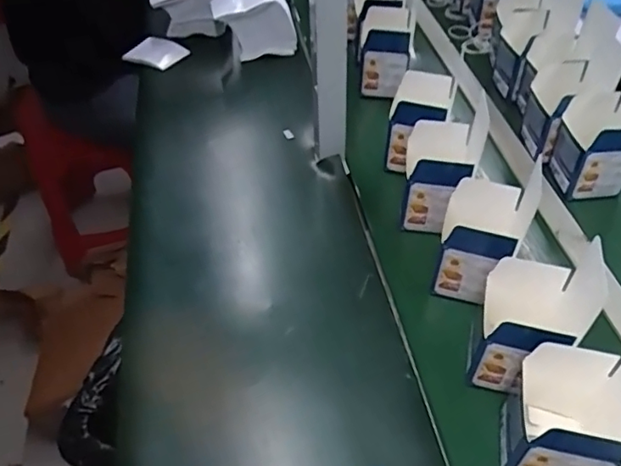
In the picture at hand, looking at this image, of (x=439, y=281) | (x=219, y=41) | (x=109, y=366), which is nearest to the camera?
(x=439, y=281)

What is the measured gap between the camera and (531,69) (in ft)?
2.71

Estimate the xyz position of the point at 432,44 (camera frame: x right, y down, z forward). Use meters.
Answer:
(0.243, -0.374, 1.088)

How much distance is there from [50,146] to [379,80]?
1207 millimetres

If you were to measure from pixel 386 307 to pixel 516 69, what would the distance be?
46.4 centimetres

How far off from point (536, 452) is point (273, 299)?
337 millimetres

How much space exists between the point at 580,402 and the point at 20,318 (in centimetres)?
137.5

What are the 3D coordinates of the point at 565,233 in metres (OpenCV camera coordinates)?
(0.339, 0.001, 0.713)

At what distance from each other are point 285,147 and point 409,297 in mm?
296

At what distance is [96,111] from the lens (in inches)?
52.95

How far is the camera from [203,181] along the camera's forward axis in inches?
31.88

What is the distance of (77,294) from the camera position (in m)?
1.44

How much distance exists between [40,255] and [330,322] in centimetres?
123.4

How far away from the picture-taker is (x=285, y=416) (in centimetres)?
60.0

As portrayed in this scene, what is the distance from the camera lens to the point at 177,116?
35.51 inches

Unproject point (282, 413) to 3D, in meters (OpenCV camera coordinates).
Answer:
(-0.030, 0.197, 0.602)

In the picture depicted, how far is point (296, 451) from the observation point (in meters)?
0.58

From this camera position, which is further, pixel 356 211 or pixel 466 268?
pixel 356 211

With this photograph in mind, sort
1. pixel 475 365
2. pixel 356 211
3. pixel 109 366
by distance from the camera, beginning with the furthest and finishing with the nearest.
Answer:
pixel 109 366
pixel 356 211
pixel 475 365

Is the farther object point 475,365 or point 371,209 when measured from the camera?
point 371,209

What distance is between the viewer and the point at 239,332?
0.65 meters

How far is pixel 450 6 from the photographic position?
1.09 m

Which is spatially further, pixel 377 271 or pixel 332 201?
pixel 332 201
